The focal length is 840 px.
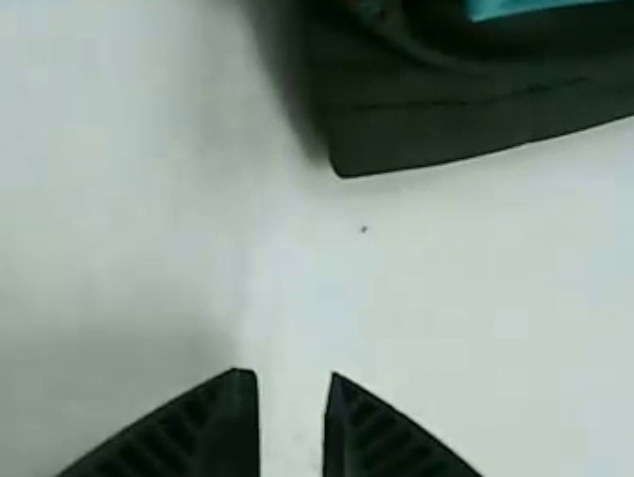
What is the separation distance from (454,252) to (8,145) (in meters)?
0.08

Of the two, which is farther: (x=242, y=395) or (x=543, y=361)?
(x=543, y=361)

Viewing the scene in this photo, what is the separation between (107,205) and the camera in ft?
0.45

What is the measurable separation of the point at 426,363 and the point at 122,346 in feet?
0.18

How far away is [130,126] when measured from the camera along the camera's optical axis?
0.458ft

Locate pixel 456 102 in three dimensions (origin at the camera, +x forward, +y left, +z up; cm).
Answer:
(14.8, -2.4, 2.4)

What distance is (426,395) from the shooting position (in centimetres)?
15.6

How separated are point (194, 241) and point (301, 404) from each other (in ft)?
0.11

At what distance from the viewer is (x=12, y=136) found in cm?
13.2

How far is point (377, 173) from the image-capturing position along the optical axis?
0.489ft

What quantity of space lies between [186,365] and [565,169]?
86 millimetres

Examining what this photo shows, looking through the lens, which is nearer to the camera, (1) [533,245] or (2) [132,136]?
(2) [132,136]

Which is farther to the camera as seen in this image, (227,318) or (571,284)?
(571,284)

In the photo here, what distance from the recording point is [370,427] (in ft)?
0.38

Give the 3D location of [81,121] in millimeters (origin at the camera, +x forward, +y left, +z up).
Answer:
(137, 38, 19)

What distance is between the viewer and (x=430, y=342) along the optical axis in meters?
0.16

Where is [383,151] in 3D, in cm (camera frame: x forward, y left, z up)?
(14.7, -1.2, 1.5)

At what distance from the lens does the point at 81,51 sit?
13.8 cm

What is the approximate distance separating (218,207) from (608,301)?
0.08m

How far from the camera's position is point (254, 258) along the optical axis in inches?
5.72
